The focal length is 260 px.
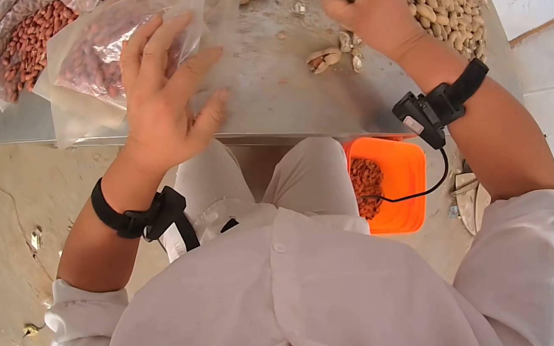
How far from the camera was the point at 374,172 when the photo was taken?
3.493 ft

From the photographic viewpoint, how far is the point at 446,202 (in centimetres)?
121.7

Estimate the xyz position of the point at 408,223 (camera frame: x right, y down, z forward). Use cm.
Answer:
(47.8, 19.5, 85.3)

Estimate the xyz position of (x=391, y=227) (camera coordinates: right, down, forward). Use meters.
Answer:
(0.435, 0.218, 0.913)

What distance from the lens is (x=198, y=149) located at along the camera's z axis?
234 millimetres

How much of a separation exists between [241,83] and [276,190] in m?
0.37

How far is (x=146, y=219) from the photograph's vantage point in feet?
0.81

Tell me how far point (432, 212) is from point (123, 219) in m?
1.39

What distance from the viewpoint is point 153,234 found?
0.971ft

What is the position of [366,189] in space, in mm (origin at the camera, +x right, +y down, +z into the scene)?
(371, 75, 1038)

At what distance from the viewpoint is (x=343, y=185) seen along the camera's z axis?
1.817 feet

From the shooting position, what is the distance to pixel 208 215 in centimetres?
48.1

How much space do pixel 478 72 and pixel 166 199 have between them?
358 millimetres

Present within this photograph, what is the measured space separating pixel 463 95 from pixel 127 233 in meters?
0.36

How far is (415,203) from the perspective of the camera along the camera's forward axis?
2.696ft

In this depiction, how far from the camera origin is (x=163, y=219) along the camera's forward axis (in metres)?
0.29

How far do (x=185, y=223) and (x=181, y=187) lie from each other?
0.270ft

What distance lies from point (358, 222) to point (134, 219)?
0.40 meters
